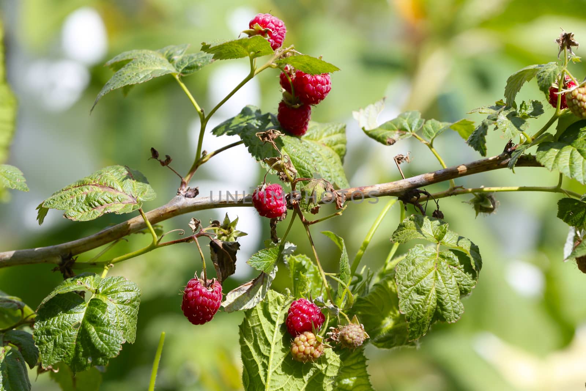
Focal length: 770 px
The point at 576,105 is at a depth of 11.6 in.
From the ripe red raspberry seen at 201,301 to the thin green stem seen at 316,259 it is 2.0 in.
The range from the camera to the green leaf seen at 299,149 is 13.5 in.
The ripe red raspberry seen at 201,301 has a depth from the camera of 12.4 in.
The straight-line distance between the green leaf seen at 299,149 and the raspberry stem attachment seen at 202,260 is 2.7 in.
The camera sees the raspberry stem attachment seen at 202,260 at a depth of 12.3 in.
